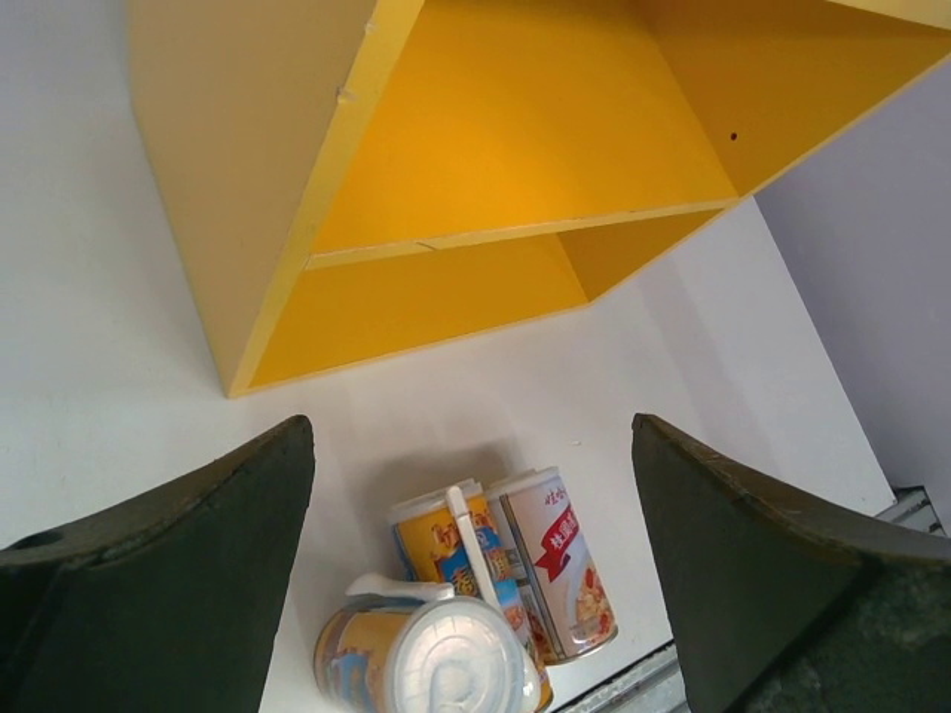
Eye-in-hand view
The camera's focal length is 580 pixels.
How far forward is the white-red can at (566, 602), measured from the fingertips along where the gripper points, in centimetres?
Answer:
3.7
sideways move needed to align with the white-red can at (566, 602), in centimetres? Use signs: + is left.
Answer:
-5.9
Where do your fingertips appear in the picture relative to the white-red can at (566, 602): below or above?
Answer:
above
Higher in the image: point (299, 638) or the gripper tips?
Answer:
the gripper tips
